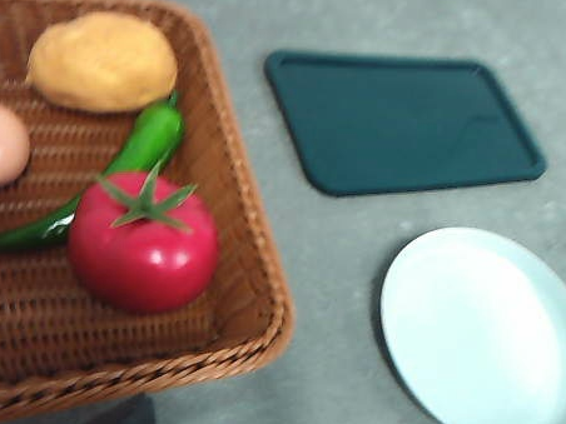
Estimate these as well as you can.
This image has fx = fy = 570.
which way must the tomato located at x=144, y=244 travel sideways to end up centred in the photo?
right

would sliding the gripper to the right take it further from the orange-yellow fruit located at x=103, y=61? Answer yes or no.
yes

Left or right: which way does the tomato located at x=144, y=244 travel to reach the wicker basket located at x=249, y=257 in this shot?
right

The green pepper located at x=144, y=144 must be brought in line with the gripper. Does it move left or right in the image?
right

